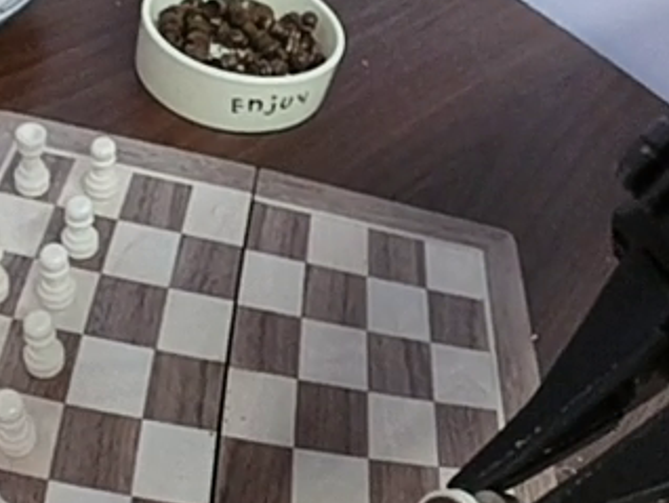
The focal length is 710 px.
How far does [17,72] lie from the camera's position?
38.5 centimetres

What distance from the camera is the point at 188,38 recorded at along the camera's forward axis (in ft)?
1.347

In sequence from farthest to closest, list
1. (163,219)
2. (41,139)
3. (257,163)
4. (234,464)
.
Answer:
(257,163) → (163,219) → (41,139) → (234,464)

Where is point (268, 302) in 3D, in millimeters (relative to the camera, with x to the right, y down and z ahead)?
(-29, 22, 305)

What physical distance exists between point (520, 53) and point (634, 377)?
46.1cm

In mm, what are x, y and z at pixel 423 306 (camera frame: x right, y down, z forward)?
(42, 26, 328)

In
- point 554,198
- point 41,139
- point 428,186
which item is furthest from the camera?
point 554,198

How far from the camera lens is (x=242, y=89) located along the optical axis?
14.94 inches

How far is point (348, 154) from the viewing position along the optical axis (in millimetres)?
419

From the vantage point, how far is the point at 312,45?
0.453 meters

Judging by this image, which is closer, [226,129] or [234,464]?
[234,464]

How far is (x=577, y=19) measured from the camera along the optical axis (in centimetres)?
67.3

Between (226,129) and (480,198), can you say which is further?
(480,198)

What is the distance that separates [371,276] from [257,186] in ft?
0.236

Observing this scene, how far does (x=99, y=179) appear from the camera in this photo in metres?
0.310

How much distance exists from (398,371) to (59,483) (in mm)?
147

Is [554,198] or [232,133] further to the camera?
[554,198]

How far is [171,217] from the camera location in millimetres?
318

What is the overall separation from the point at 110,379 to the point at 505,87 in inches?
15.14

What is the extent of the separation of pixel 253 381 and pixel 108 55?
245 mm

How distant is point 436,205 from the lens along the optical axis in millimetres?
413

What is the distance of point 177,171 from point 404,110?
185 millimetres

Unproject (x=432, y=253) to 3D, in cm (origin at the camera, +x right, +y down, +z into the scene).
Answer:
(4.9, 0.1, 35.0)
